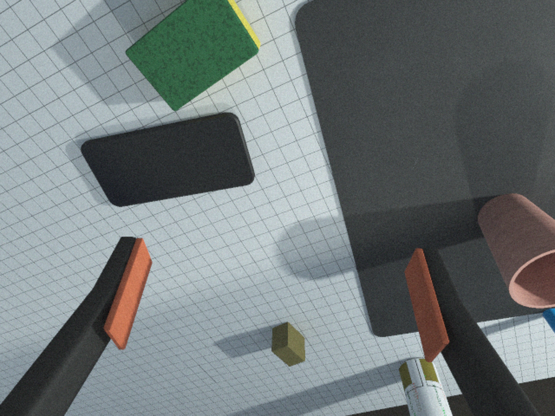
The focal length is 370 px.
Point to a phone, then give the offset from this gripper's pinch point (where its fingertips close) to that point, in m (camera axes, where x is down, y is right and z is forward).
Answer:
[171,160], offset (-0.060, -0.104, 0.253)

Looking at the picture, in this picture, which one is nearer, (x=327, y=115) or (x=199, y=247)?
(x=327, y=115)

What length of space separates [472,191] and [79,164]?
0.402 meters

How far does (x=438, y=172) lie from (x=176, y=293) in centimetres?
34.8

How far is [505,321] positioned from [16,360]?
0.731 metres

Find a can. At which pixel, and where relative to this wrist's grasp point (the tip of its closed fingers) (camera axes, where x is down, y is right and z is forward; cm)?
(423, 388), offset (23.5, 20.1, 40.0)

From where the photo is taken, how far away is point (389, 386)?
1.972 feet

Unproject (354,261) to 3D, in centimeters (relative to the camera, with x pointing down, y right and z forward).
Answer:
(6.4, 9.2, 44.3)

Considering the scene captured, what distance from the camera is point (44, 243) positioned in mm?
441

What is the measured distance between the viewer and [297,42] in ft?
0.999

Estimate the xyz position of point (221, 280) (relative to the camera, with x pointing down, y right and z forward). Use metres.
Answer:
(0.092, -0.071, 0.469)

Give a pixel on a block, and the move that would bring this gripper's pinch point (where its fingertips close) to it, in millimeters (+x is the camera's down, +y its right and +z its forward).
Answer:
(288, 344), offset (164, 14, 373)

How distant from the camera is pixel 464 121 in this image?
33.7cm

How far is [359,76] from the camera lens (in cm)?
31.6

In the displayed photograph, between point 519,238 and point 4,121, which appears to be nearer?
point 519,238

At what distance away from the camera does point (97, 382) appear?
2.031 feet

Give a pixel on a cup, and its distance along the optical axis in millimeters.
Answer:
(519,245), 322 millimeters

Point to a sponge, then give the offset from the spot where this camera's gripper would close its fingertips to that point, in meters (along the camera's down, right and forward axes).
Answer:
(193, 48), offset (-0.135, -0.064, 0.172)

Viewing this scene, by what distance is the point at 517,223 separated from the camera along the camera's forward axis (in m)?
0.340

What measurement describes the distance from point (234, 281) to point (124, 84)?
260 millimetres

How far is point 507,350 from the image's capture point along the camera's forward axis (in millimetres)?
536

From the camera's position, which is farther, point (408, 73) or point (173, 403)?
point (173, 403)
